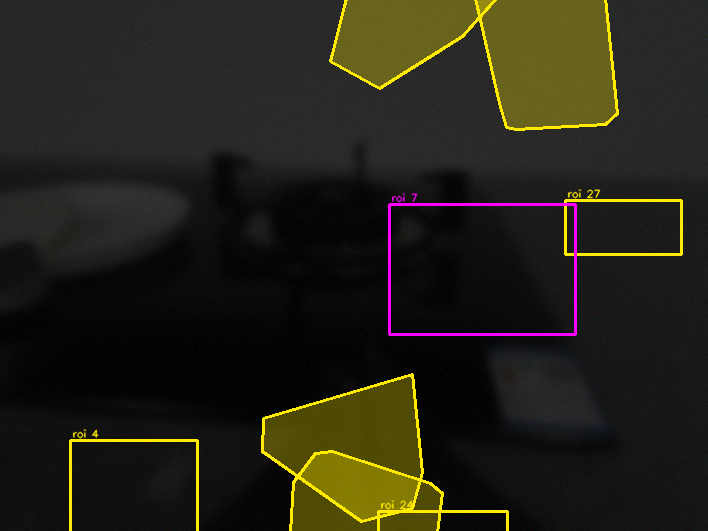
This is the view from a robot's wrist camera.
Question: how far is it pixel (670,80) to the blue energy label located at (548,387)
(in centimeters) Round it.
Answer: Measured point to point, pixel (670,80) and the blue energy label located at (548,387) are 55 centimeters apart.

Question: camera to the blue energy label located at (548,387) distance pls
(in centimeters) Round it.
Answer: The distance from the camera to the blue energy label located at (548,387) is 26 centimeters.

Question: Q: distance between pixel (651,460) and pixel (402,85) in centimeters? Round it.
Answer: Taking depth into account, pixel (651,460) and pixel (402,85) are 53 centimeters apart.

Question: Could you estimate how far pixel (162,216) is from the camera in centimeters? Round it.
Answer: Pixel (162,216) has a depth from the camera of 47 centimeters.

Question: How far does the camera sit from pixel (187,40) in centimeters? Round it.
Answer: From the viewpoint of this photo, pixel (187,40) is 67 centimeters away.

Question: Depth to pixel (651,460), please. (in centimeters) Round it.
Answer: Seen from the camera, pixel (651,460) lies at a depth of 23 centimeters.

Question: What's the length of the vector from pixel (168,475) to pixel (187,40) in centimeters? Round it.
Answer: The actual distance between pixel (168,475) and pixel (187,40) is close to 59 centimeters.

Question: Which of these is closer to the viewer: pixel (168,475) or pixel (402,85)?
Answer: Of pixel (168,475) and pixel (402,85), the lower depth value goes to pixel (168,475).

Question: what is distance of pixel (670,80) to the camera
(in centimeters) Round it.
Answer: The camera sees pixel (670,80) at a depth of 64 centimeters.

